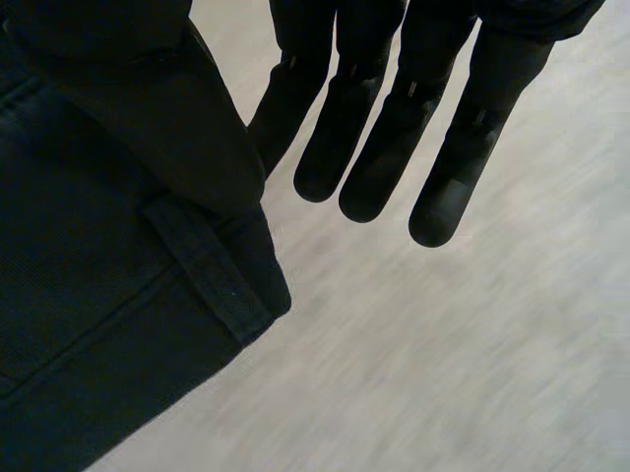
Let me know whether the spot at pixel (x=489, y=387) is farther from the camera than 10 in. Return a boolean.
true
I need the actual distance from the spot at pixel (x=536, y=169) to the spot at pixel (x=492, y=294), not the on-screen one. Give it in inches. Reply in plain English.
The Euclidean distance from the spot at pixel (x=536, y=169) to the spot at pixel (x=492, y=294) measures 8.4 in.
From the camera, how far is the spot at pixel (x=362, y=344) in inches? Reply in plain English.
From the lens, the spot at pixel (x=362, y=344) is about 21.5 in away.
how about the spot at pixel (x=492, y=294), is it farther than 10 in from the camera
Return a boolean.
true
How much distance separates the camera from the spot at pixel (x=276, y=231) in inches? Reply in plain English.
The distance from the camera to the spot at pixel (x=276, y=231) is 22.9 in.
Let me know the depth of the spot at pixel (x=469, y=305). Give it in inches. Reply in plain English.
The picture puts the spot at pixel (x=469, y=305) at a depth of 21.9 in.
